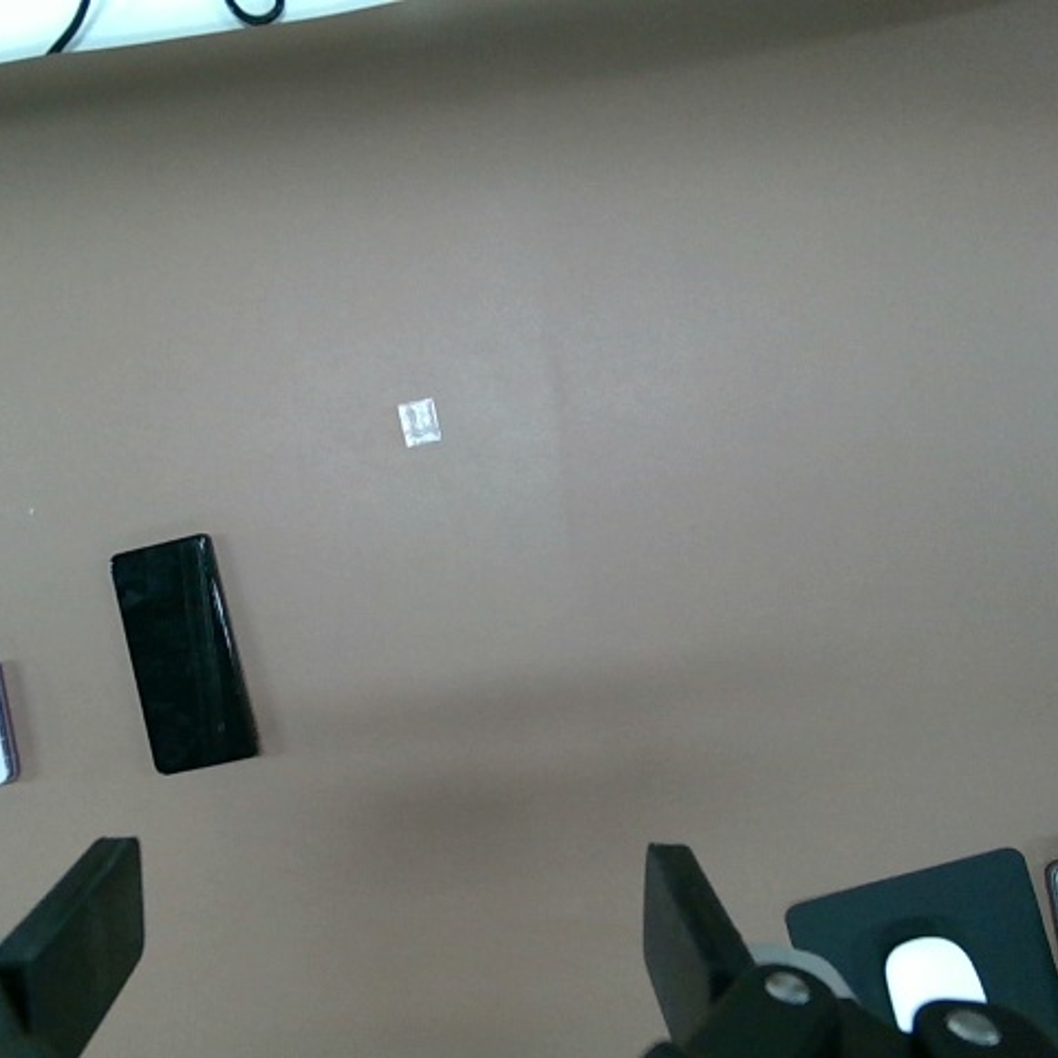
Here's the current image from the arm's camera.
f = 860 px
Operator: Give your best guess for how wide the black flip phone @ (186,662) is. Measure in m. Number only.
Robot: 0.074
